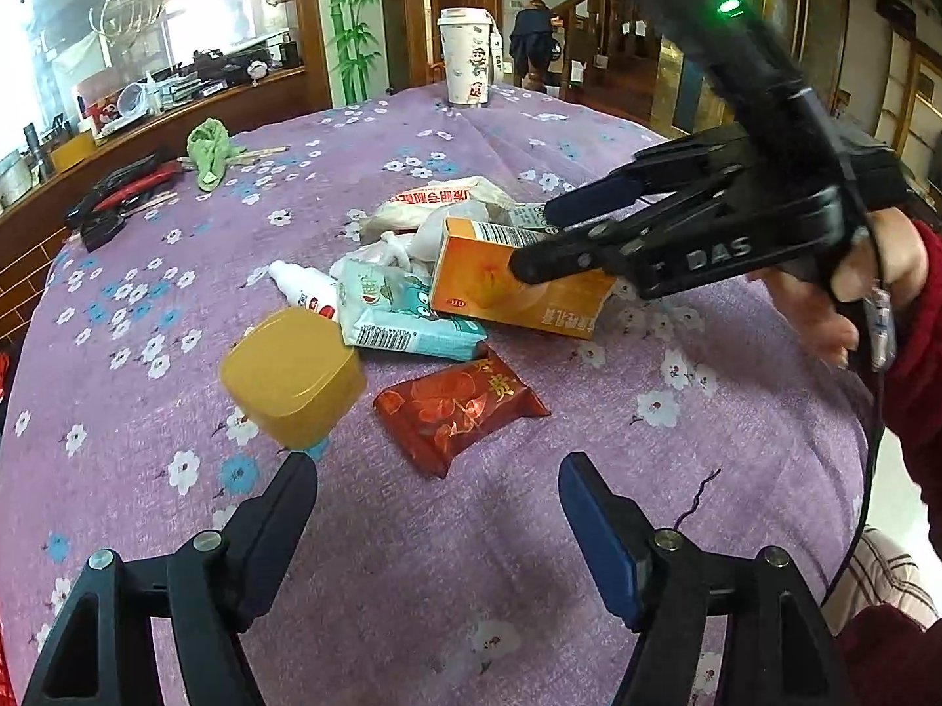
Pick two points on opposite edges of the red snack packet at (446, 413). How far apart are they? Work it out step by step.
Real size ≈ 6.2 cm
Edge pixels: (395, 444), (515, 373)
Size in pixels = √((515 - 395)² + (444 - 373)²) = 139 px
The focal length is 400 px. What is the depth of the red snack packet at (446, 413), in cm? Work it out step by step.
Depth = focal length · real size / size in pixels = 400 · 6.2 / 139 = 17.8 cm
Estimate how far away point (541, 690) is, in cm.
10.9
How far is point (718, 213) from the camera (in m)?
0.10
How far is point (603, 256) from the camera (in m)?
0.14
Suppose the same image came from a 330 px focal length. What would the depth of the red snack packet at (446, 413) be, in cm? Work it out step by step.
Depth = focal length · real size / size in pixels = 330 · 6.2 / 139 = 14.7 cm
